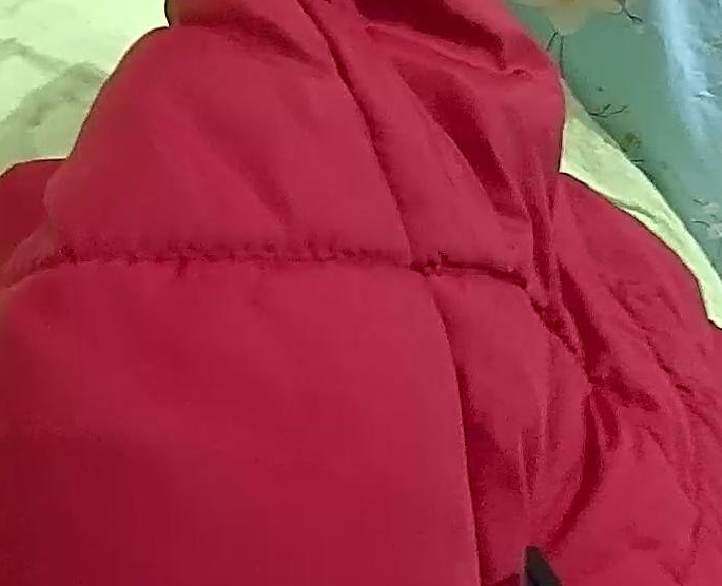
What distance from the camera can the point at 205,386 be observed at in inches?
3.14

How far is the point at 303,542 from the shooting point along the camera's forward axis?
72 mm

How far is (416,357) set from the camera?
0.322 feet

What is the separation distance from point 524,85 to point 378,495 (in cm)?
11.3

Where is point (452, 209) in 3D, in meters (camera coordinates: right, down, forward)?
(0.017, -0.016, 0.119)

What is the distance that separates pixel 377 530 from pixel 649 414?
122 mm

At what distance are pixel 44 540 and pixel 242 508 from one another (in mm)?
23

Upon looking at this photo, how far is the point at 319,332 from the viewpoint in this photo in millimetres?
92

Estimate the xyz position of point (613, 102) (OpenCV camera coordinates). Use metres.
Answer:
(0.245, -0.190, 0.583)

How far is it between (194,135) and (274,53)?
30 mm

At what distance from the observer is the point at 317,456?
8.0 centimetres

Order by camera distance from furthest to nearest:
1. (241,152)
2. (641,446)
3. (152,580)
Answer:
(641,446), (241,152), (152,580)

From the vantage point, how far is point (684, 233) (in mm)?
694

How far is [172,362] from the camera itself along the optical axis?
0.262 feet

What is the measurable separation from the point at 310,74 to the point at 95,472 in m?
0.085

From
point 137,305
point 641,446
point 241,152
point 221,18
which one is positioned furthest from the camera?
point 641,446

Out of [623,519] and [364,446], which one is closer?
[364,446]

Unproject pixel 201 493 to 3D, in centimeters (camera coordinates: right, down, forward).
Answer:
(-1.8, 2.3, 7.1)

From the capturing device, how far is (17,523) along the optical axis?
2.46 inches

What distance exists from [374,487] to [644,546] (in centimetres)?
8.9

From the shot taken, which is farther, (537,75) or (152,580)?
(537,75)

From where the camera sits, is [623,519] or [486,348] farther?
[623,519]

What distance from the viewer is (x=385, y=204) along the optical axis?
11.2 cm
